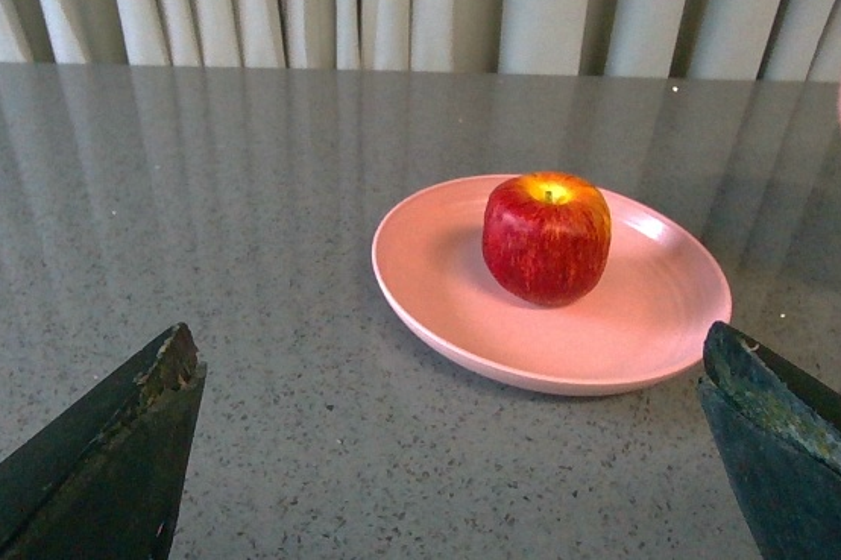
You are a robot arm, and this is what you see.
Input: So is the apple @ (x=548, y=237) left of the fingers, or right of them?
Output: right
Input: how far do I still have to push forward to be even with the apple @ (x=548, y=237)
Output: 175 mm
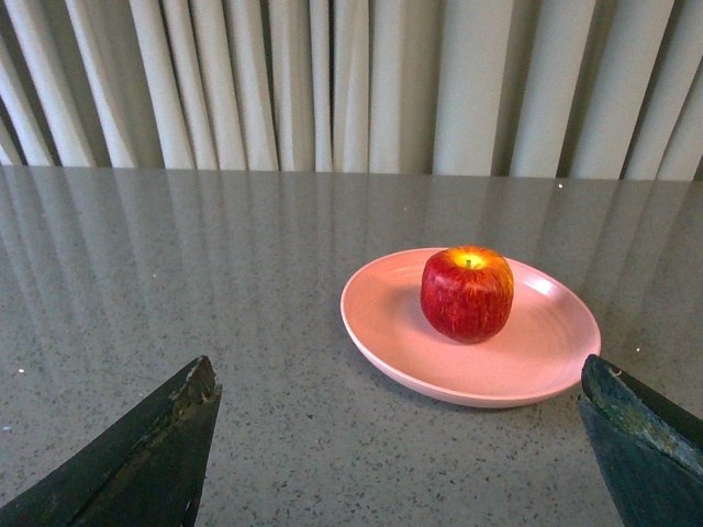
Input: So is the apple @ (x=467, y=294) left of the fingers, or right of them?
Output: right
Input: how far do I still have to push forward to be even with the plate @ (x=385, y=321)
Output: 214 mm
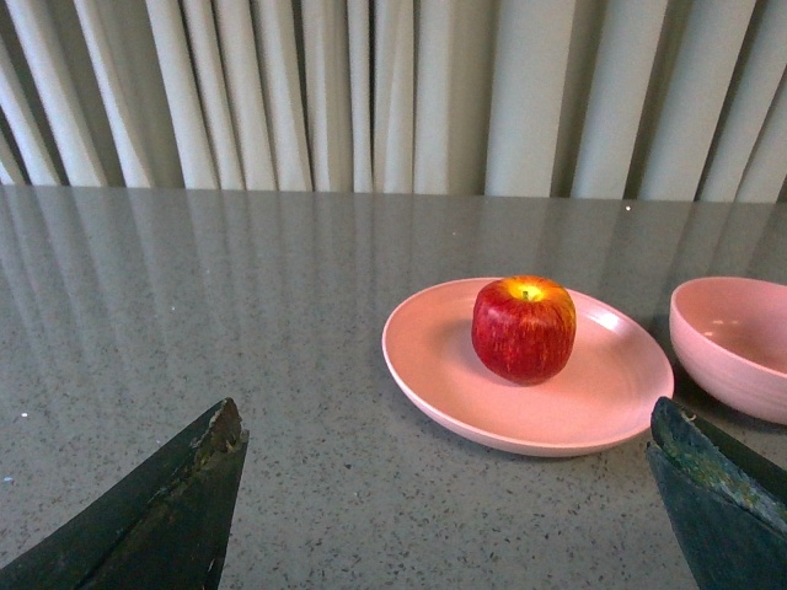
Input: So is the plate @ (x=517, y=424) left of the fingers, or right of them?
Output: right
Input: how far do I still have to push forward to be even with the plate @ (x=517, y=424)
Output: 149 mm
